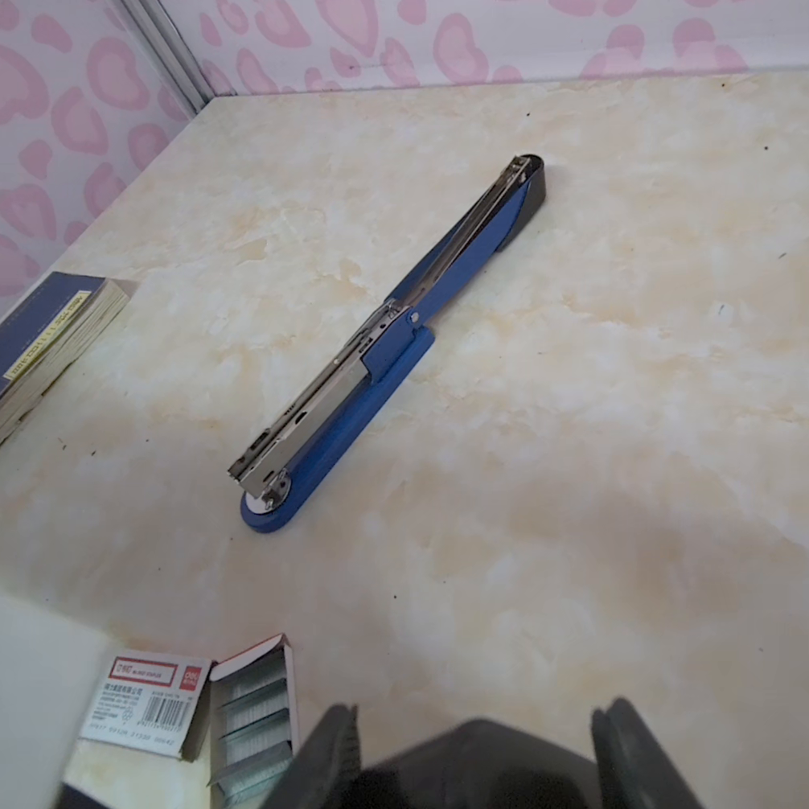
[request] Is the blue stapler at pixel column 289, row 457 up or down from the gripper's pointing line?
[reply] Down.
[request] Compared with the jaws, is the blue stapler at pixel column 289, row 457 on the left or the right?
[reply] Left.
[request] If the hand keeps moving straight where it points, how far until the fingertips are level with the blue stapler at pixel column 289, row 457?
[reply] 204 mm.
